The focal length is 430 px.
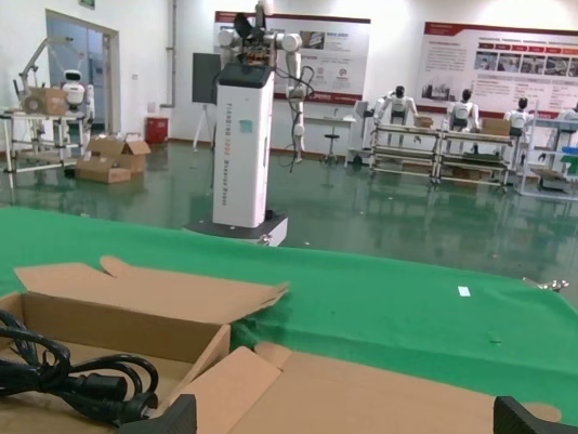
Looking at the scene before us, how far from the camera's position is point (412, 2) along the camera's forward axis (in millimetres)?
5891

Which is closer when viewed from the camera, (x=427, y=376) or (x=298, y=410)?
(x=298, y=410)

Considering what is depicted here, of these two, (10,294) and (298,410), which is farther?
(10,294)

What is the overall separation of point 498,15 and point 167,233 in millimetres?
6359

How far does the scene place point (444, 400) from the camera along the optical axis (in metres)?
0.407

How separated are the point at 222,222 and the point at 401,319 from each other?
2205 millimetres

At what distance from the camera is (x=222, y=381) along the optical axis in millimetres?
373

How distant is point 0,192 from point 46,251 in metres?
4.062

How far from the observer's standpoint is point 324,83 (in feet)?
20.855

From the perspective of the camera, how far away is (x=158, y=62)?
22.271 ft

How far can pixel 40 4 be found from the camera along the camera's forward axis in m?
5.171

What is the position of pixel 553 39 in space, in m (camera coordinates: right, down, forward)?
(3.582, -2.408, 5.562)

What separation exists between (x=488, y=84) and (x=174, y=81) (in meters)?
4.804

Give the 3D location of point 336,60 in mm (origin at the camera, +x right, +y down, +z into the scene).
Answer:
(691, -2287, 6212)

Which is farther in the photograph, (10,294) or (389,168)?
(389,168)

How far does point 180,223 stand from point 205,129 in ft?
11.787

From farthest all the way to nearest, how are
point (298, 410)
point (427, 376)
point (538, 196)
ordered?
point (538, 196)
point (427, 376)
point (298, 410)

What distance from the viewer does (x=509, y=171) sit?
560.2cm

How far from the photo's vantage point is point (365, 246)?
3278 mm

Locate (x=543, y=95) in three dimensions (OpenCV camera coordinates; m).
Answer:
(3.560, -1.697, 5.736)

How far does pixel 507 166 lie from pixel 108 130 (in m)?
5.605

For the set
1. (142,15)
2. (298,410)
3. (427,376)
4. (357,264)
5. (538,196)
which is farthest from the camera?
(142,15)

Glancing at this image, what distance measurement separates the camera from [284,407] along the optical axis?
38.4 centimetres
